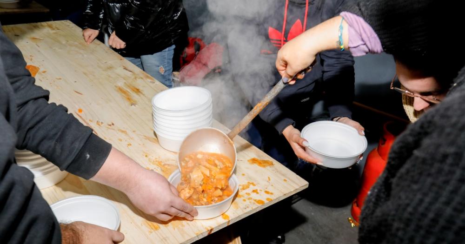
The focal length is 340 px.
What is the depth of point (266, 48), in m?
1.27
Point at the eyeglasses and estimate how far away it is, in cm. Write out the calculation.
Location: (413, 95)
Endpoints: (390, 84), (439, 102)
Apparent span = sqrt((439 - 390)**2 + (102 - 84)**2) = 52 px
Real span ~ 11.2 cm
Distance from the camera = focal length * real span / apparent span = 340 * 11.2 / 52 = 73.2 cm
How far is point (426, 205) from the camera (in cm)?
36.7
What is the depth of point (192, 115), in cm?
89.5
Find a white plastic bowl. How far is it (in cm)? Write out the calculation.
Location: (214, 207)
Endpoints: (168, 180), (230, 204)
Apparent span = sqrt((230 - 168)**2 + (204 - 180)**2) = 66 px
Real span ~ 14.9 cm
Distance from the camera = focal length * real span / apparent span = 340 * 14.9 / 66 = 76.8 cm
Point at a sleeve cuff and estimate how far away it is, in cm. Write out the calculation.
Location: (90, 157)
Endpoints: (76, 174), (104, 140)
Apparent span = sqrt((104 - 76)**2 + (174 - 140)**2) = 44 px
Real span ~ 9.4 cm
Distance from the camera = focal length * real span / apparent span = 340 * 9.4 / 44 = 72.6 cm
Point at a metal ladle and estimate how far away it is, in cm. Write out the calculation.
Location: (220, 137)
Endpoints: (177, 163), (313, 64)
Apparent span = sqrt((313 - 177)**2 + (163 - 64)**2) = 168 px
Real span ~ 44.5 cm
Distance from the camera = focal length * real span / apparent span = 340 * 44.5 / 168 = 90.1 cm
